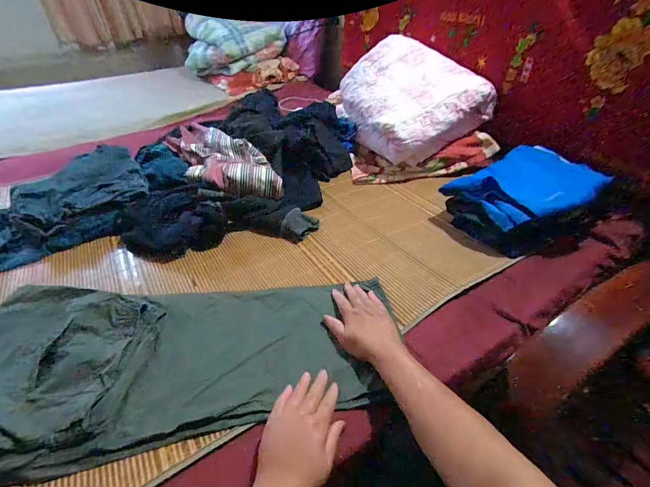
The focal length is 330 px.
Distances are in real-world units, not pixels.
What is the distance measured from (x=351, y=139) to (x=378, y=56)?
29.8 cm

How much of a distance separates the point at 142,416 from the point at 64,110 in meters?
1.721

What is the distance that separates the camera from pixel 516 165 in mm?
858

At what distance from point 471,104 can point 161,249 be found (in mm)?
870

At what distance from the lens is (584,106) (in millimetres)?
822

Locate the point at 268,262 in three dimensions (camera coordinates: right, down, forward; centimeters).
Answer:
(-12.2, 4.1, 72.2)

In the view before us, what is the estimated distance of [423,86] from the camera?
3.133 feet

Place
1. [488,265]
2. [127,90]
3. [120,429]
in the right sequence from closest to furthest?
[120,429] → [488,265] → [127,90]

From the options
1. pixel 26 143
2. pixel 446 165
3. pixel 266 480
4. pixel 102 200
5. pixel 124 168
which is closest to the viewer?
pixel 266 480

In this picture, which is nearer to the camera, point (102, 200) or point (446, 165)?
point (102, 200)

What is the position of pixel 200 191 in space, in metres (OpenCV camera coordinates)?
(-0.281, -0.118, 0.751)

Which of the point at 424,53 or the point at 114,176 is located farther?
the point at 424,53

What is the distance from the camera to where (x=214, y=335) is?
1.780ft

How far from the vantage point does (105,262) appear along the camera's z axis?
2.325ft

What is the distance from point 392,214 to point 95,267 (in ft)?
2.239

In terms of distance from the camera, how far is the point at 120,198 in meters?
0.777

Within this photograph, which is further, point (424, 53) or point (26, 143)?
point (26, 143)

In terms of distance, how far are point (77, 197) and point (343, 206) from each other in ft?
2.048

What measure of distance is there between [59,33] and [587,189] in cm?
289.2

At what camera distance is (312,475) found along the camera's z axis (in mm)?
379

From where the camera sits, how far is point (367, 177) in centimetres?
96.5

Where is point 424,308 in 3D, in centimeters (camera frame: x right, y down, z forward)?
(17.7, 11.5, 58.9)

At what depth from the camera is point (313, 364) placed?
1.707ft
